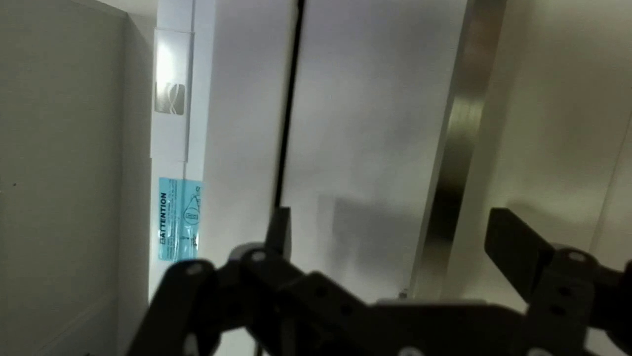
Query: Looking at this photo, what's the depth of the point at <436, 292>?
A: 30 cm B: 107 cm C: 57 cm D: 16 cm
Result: D
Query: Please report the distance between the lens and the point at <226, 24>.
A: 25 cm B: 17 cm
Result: B
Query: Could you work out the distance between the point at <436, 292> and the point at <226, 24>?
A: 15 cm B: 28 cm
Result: A
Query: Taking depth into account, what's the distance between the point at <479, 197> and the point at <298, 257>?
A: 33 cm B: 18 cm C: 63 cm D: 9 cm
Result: D
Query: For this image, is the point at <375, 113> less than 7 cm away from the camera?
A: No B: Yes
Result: A
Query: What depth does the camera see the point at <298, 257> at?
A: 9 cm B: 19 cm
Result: B
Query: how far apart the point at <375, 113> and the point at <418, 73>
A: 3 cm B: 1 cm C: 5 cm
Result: A
